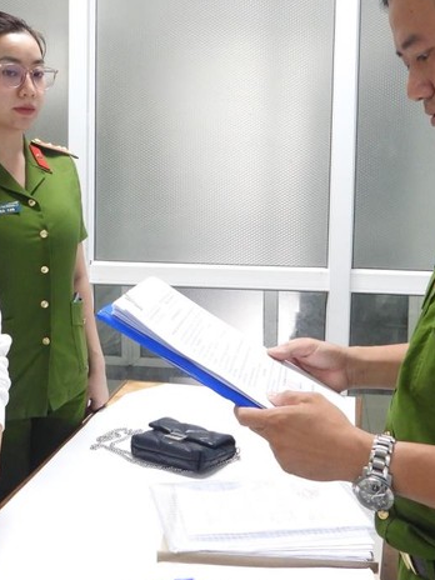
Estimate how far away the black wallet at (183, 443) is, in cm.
153.1
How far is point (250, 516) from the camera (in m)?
1.231
